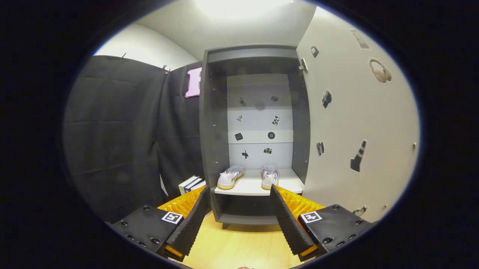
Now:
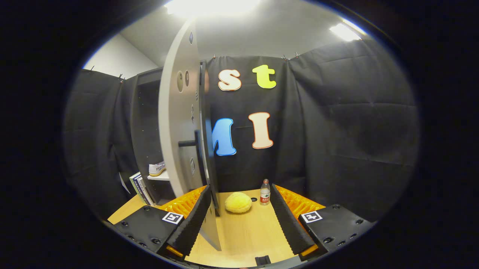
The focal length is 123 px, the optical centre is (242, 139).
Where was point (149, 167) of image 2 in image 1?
[219, 177]
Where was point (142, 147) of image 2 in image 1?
[212, 147]
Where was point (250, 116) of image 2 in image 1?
hidden
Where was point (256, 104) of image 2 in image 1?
hidden
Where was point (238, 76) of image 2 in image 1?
hidden
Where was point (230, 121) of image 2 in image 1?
hidden
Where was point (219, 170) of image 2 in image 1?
hidden
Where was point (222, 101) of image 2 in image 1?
hidden
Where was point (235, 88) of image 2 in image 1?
hidden
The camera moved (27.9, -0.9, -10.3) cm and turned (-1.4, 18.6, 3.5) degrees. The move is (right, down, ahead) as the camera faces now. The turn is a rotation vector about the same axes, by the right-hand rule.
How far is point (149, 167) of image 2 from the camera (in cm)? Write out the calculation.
Match in image 1: (219, 177)
Lens distortion: too large to triangulate
Depth ≈ 49.9 cm
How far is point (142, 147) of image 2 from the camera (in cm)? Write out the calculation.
Match in image 1: (212, 147)
Lens distortion: too large to triangulate
Depth ≈ 48.3 cm
